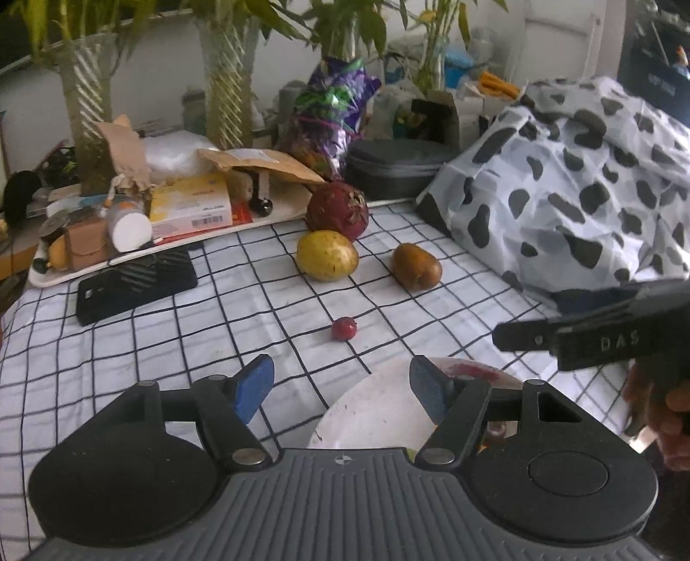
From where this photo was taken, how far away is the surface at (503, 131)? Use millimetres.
428
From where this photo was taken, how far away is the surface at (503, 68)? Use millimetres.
961
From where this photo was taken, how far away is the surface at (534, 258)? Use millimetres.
362
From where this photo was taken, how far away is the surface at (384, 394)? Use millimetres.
222
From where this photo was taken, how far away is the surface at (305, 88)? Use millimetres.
470
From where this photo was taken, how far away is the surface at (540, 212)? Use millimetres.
394
